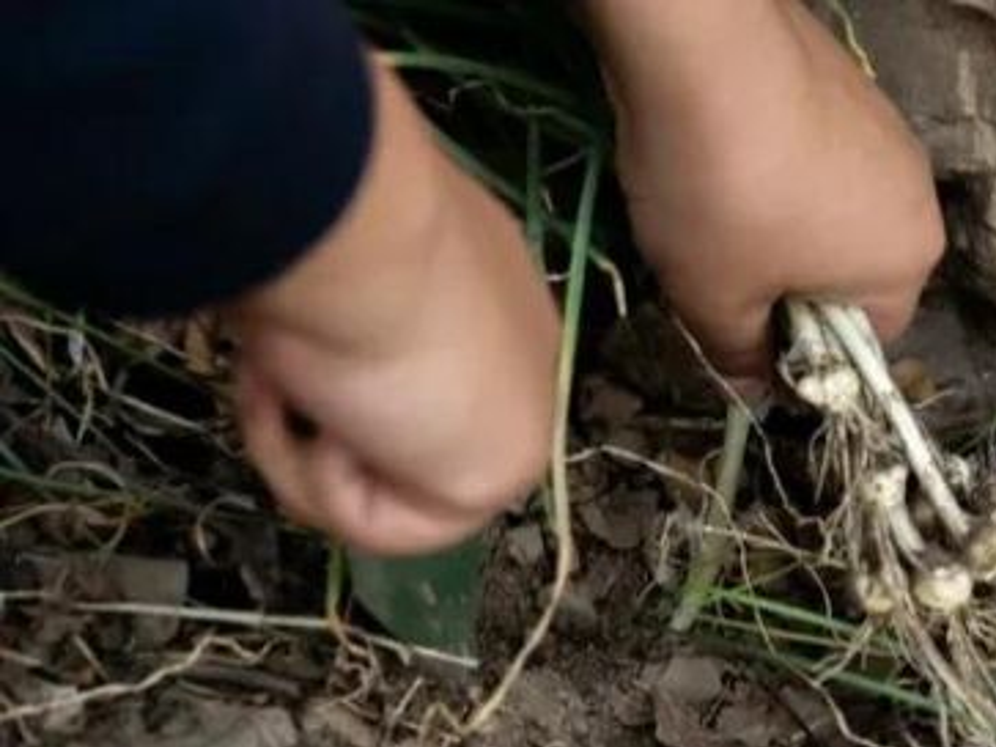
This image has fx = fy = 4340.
Q1. From the camera's point of view, is the spot at pixel (385, 317) more than 400 mm away? Reply YES or NO.
A1. YES

Q2. From the camera's point of view, is the plant stem at (555, 440) more than 500 mm away? Reply YES or NO.
A2. YES

Q3. From the camera's point of view, is the spot at pixel (819, 234) more than 2300 mm away? Reply YES or NO.
A3. NO

Q4. From the camera's point of view, is the spot at pixel (20, 660) more than 370 mm away? Reply YES or NO.
A4. YES

Q5. From the camera's point of view, is the spot at pixel (37, 718) more than 2000 mm away? Reply YES or NO.
A5. NO

Q6. Taking depth into account, what's the distance between the plant stem at (555, 440) and the spot at pixel (20, 660) (mm)? A rough figure will do.
A6. 123 mm

